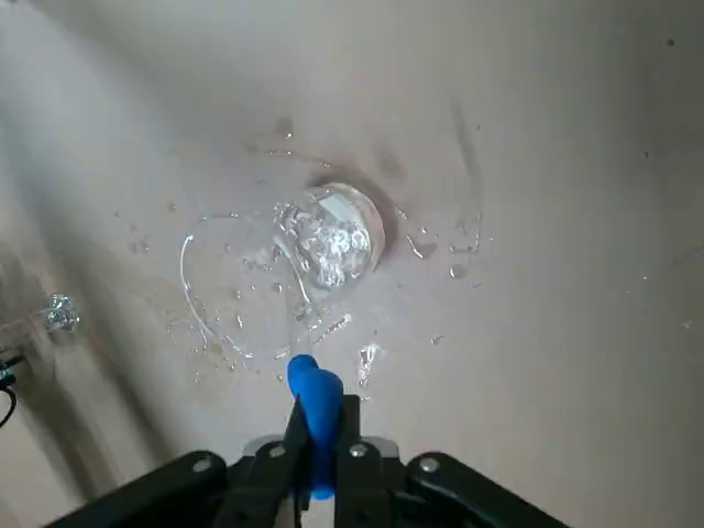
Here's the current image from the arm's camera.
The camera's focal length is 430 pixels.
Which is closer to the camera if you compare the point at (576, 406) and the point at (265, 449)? Pretty sure it's the point at (265, 449).
